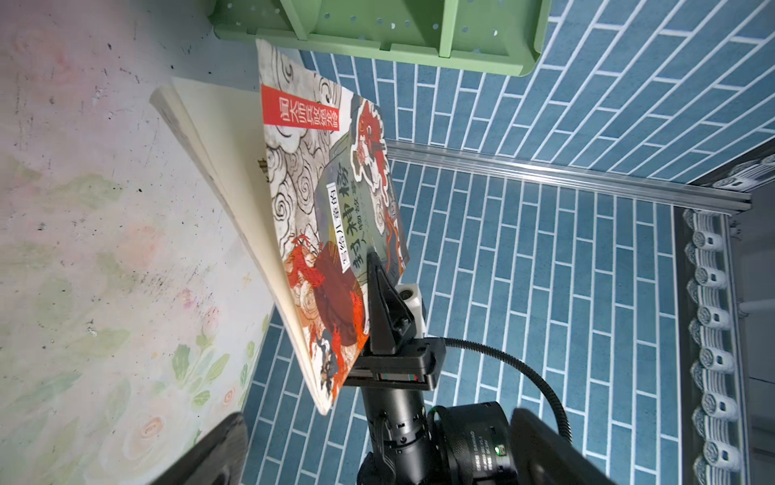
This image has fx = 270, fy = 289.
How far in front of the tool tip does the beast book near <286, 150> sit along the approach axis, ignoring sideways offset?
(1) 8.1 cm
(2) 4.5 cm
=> 1
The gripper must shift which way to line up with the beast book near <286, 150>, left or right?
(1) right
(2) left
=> 2
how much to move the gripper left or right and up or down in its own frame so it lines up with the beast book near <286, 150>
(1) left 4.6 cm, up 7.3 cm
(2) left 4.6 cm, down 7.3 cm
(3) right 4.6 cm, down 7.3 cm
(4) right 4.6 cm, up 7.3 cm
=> 1
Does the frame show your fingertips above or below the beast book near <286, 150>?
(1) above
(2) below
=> 2
